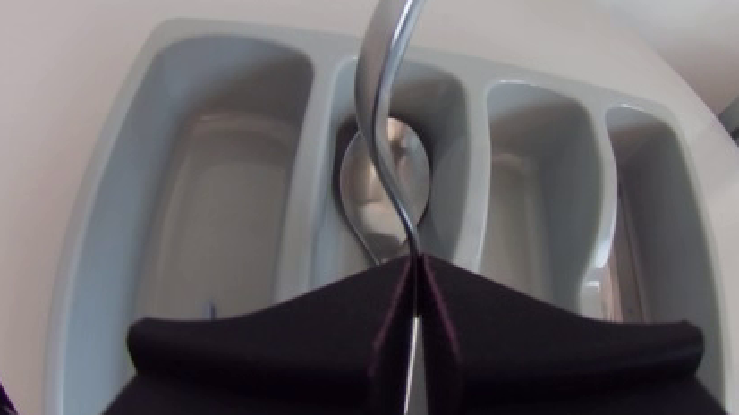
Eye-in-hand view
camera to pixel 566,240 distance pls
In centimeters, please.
17.7 centimeters
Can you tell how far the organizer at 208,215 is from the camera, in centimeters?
18.6 centimeters
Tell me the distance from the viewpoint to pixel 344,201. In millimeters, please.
184 millimeters
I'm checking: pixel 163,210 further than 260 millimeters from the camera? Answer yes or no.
no
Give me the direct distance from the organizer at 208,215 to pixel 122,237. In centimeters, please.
4.7 centimeters
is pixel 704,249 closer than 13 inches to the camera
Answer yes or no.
yes
